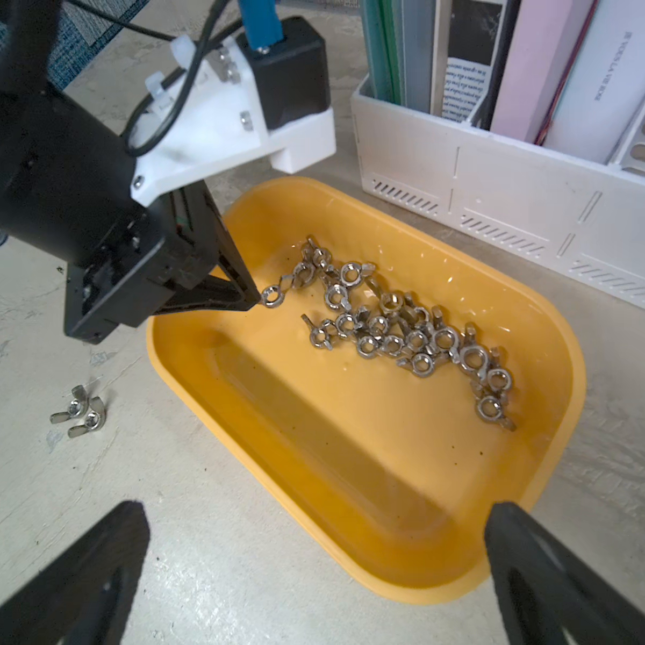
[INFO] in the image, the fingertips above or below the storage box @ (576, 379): Below.
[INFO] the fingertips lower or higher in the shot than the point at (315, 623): Higher.
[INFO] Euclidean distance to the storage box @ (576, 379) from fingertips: 0.15m.
